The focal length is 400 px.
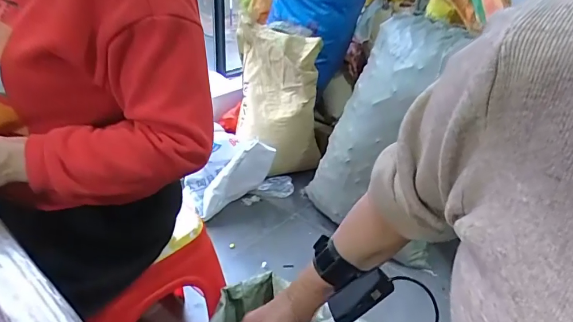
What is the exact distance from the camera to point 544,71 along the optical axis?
0.605 ft

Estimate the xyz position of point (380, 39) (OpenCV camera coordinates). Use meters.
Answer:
(0.289, -0.374, 1.242)

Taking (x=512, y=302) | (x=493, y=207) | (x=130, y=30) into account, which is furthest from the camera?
(x=130, y=30)

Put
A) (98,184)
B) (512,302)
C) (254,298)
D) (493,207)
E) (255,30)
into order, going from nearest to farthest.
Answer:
1. (512,302)
2. (493,207)
3. (98,184)
4. (254,298)
5. (255,30)

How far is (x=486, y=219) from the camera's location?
213mm

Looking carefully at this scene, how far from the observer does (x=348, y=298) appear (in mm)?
434

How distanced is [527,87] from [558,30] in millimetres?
29

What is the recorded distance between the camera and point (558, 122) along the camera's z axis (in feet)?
0.589

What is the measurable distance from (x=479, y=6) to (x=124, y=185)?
142.4 cm

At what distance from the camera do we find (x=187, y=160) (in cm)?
50.8

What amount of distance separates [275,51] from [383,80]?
533mm

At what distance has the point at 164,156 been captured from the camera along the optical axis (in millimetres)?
491

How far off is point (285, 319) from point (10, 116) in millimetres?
419

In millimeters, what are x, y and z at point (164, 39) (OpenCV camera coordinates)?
(-134, -133, 441)

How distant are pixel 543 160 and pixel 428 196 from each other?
0.129m

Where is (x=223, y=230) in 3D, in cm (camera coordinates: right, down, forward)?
(-23.3, 25.4, 148.2)

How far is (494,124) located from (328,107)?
184.8cm

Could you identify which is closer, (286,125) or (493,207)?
(493,207)

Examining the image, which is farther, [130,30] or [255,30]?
[255,30]

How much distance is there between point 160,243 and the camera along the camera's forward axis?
673mm

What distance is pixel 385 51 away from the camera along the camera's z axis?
1.216 meters

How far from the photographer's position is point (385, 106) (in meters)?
1.198

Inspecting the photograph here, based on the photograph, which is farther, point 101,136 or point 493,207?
point 101,136
